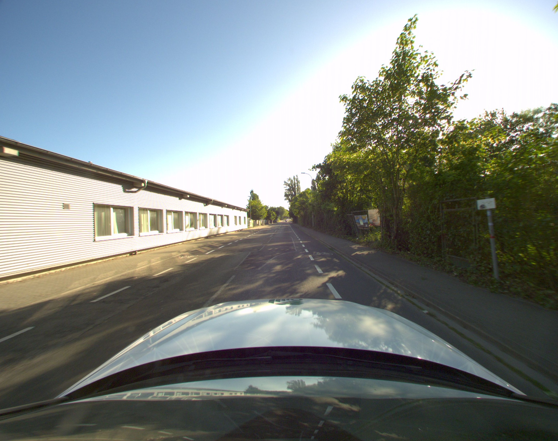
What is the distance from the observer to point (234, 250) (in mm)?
11425

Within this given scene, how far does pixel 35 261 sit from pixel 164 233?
674 cm

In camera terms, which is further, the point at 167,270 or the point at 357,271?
the point at 167,270

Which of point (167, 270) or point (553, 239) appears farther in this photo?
point (167, 270)

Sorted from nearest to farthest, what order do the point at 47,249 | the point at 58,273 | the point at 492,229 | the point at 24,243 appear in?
the point at 492,229
the point at 24,243
the point at 47,249
the point at 58,273

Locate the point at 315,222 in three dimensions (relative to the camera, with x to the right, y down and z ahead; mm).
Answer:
(4389, 436, 28031)

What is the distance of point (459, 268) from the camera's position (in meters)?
5.38

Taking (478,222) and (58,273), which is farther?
(58,273)

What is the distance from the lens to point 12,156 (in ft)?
18.2

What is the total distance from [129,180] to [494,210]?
1297 centimetres

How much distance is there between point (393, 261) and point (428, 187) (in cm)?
261

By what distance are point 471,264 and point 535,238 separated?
1.49m

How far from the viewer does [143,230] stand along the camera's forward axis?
1176 cm

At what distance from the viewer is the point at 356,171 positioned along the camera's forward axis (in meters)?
8.29

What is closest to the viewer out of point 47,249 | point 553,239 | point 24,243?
point 553,239

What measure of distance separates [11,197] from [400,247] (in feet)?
41.5

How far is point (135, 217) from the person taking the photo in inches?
415

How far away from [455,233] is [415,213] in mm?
1554

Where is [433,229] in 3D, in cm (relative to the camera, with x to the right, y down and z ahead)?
(470, 33, 654)

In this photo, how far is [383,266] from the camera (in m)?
6.48

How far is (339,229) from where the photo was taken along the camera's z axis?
17241mm

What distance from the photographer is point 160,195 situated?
41.6 ft

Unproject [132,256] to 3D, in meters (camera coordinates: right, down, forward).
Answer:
(-7.42, 1.80, 10.29)
